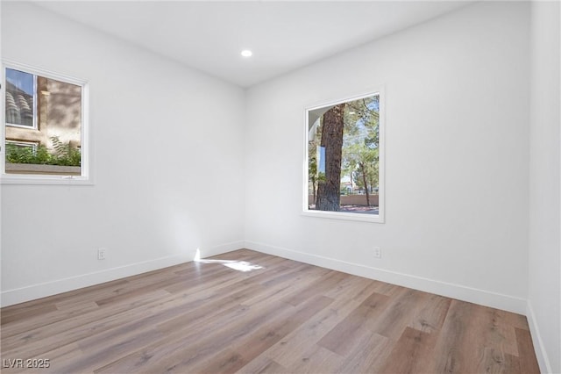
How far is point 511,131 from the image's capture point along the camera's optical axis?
7.63ft

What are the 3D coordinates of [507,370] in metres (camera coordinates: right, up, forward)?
(1.39, -1.12, 1.61)

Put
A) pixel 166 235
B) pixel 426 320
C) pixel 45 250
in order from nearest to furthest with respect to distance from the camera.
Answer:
pixel 426 320 < pixel 45 250 < pixel 166 235

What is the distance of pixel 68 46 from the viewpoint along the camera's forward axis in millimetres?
2768

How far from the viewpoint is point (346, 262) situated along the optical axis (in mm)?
3385

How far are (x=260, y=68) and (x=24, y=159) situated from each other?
298 cm

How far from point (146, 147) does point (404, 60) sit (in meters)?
3.27

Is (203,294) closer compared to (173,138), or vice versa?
(203,294)

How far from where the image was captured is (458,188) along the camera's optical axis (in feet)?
8.46

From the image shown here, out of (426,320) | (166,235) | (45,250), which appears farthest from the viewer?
(166,235)

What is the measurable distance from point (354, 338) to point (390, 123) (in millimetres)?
2275

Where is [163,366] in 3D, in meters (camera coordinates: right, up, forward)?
(-0.73, -1.11, 1.63)

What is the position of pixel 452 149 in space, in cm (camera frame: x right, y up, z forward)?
(172, 37, 262)

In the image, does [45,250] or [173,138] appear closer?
[45,250]

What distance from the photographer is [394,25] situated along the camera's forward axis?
2.86 metres

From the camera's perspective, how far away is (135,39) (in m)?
3.17

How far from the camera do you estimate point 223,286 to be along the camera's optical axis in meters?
2.93

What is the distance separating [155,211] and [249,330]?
218 centimetres

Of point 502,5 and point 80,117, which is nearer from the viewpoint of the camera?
point 502,5

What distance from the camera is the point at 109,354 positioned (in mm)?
1741

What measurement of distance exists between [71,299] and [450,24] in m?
4.63

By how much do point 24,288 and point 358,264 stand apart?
3.49 metres

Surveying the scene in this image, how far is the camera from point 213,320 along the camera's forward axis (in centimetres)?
220
